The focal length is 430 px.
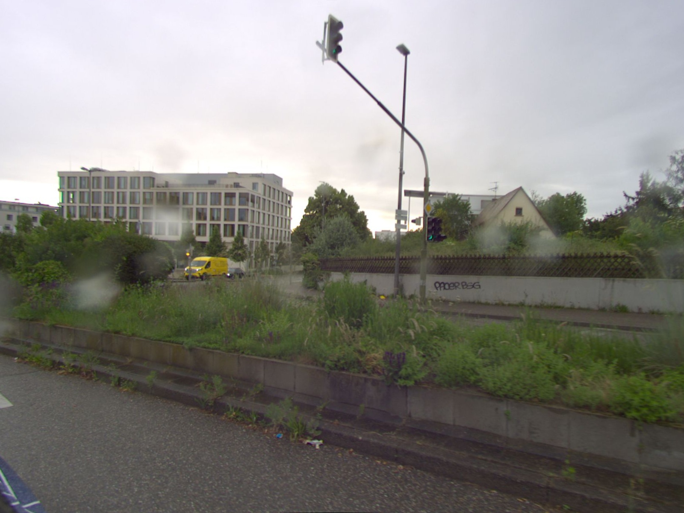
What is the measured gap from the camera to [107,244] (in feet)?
31.5

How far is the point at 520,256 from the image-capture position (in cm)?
1447

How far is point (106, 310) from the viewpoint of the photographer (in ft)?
24.7

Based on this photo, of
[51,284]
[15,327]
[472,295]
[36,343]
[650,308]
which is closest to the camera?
[36,343]

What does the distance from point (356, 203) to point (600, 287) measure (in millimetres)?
38642

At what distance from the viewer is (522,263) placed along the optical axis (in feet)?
49.1

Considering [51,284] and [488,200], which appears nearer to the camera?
[51,284]

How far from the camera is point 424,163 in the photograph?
15.1 m

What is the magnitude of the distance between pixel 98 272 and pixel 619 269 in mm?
14012

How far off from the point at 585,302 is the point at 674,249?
2.78 metres

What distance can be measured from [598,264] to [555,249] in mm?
1849

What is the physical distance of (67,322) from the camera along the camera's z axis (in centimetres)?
682

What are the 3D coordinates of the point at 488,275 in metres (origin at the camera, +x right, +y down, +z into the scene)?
(5.19, 0.67, 15.23)

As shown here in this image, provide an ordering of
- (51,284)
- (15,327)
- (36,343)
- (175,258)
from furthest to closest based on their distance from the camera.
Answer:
(175,258)
(51,284)
(15,327)
(36,343)

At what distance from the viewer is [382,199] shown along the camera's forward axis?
17.7m

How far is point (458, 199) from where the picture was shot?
6971cm

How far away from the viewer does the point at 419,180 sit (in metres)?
15.2

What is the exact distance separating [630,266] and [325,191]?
3939cm

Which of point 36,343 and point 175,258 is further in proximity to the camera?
point 175,258

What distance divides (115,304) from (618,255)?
13.2 m

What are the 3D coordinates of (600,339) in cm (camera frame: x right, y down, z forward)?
(762, 238, 1273)

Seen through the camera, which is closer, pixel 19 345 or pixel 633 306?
pixel 19 345

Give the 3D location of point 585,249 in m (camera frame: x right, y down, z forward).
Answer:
(8.57, -0.24, 15.20)
